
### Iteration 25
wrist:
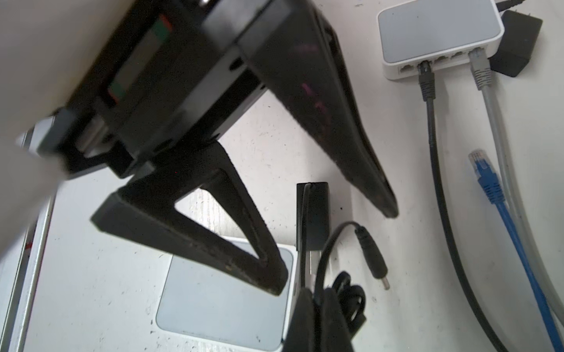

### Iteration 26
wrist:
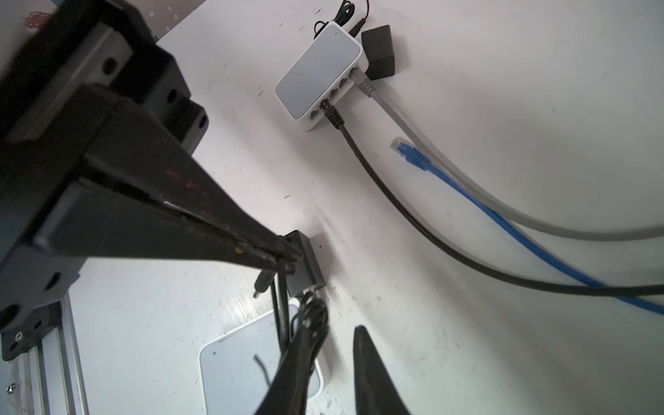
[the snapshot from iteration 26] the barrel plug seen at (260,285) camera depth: 136 mm.
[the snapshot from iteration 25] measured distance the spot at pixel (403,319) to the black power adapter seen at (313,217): 100 mm.
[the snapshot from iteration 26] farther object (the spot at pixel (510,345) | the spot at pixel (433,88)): The spot at pixel (433,88).
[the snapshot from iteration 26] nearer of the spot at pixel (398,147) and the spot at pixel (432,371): The spot at pixel (432,371).
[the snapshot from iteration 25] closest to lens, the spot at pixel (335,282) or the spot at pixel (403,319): The spot at pixel (335,282).
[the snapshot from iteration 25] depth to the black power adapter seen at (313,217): 215 mm.
